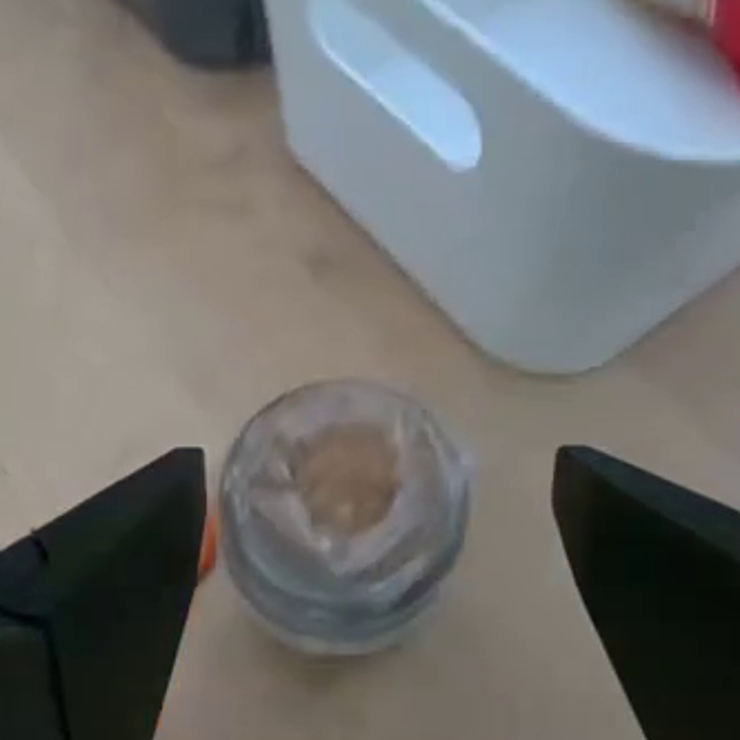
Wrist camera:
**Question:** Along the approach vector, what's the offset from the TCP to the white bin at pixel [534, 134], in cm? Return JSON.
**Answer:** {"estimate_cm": 3.1}

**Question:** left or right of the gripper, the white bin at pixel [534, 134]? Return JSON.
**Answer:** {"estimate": "right"}

